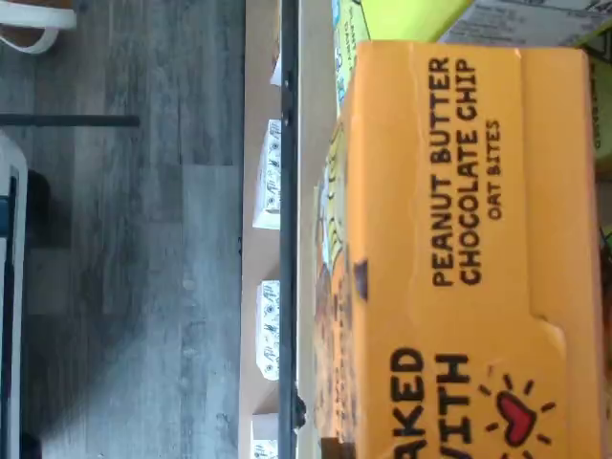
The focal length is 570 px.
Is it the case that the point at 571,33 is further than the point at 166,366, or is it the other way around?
the point at 166,366

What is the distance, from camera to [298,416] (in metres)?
0.258

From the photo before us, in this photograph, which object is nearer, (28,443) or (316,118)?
(316,118)

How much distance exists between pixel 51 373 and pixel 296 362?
0.770 metres

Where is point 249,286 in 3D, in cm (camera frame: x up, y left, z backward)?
(-7.2, 10.2, -89.8)

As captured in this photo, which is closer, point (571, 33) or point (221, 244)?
point (571, 33)

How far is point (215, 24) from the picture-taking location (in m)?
1.022

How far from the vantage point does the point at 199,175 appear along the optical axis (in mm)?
982

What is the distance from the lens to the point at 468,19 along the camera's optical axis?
16.2cm

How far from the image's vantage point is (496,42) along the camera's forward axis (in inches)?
6.90

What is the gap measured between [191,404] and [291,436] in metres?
0.706

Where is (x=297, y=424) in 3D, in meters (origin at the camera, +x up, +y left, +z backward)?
(-0.082, 0.007, -0.258)

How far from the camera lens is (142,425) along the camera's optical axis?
0.914 meters

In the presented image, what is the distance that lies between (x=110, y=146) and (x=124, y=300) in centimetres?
25.7

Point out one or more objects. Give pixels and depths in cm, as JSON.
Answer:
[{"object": "grey wood floor", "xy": [124, 268], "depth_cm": 94.2}]

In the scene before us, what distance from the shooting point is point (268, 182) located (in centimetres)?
73.8

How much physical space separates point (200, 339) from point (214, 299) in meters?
0.069

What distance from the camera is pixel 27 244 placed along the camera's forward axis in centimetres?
73.3
